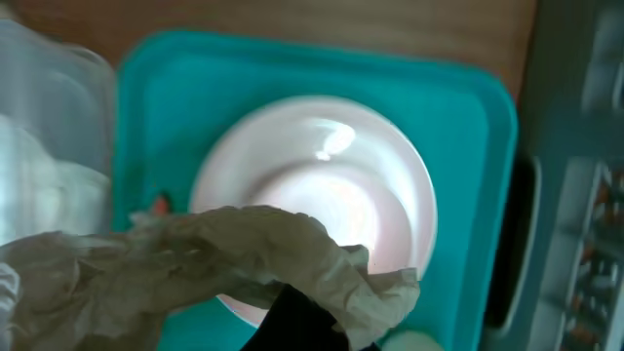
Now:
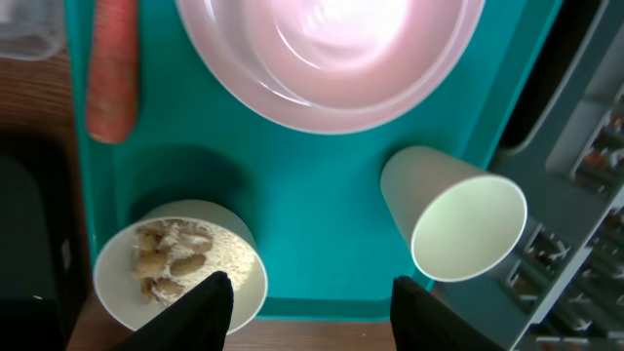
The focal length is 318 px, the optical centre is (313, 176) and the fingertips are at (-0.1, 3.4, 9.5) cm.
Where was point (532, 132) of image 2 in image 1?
[510, 313]
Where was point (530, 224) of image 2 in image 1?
out of view
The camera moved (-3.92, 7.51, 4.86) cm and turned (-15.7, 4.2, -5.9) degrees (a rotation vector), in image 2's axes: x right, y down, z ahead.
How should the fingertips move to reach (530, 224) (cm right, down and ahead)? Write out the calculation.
Match in image 1: out of view, so can't triangulate
Depth by eye: about 22.7 cm
Right of the camera: about 15.8 cm
Down from the camera: about 3.5 cm
From the fingertips = (right, down, depth) - fingertips = (15.8, 3.5, 22.7) - (-0.1, 3.4, 9.5) = (15.9, 0.1, 13.2) cm
Would closing now pinch that exact spot? no
